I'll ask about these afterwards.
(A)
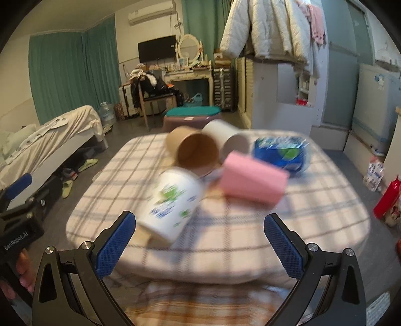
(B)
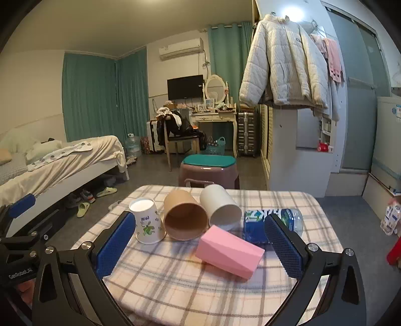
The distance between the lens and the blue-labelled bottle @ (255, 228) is 0.235 meters.
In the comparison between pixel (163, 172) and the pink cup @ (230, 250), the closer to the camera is the pink cup @ (230, 250).
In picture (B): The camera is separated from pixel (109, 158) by 1.487 meters.
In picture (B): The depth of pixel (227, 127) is 2.450 meters.
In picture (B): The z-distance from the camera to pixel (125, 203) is 0.427 meters.
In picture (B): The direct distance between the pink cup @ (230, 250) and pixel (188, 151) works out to 2.745 meters.
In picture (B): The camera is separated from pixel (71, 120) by 2.096 meters.
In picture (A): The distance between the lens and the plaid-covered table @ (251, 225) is 0.198 meters.
